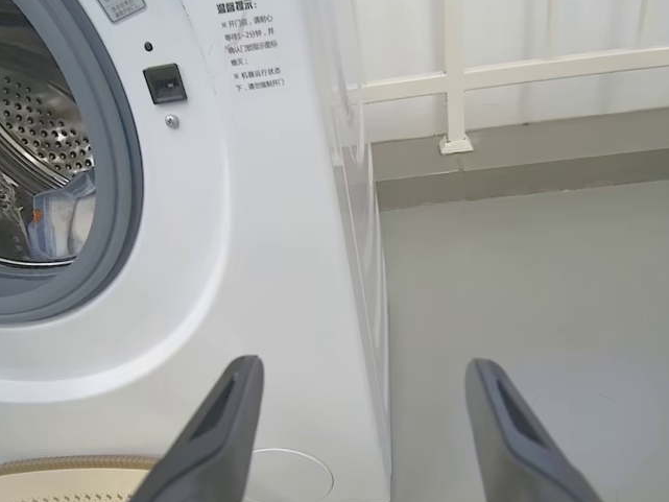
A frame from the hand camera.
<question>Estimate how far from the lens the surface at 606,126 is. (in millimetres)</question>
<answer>1079 millimeters</answer>
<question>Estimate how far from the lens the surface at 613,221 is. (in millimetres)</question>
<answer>912 millimeters</answer>
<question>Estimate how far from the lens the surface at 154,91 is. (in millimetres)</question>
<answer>318 millimeters</answer>
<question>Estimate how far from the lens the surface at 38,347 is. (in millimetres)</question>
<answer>441 millimeters</answer>
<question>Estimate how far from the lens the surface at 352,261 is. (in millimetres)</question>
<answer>363 millimeters</answer>
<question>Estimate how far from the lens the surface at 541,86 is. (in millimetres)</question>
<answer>1084 millimeters</answer>
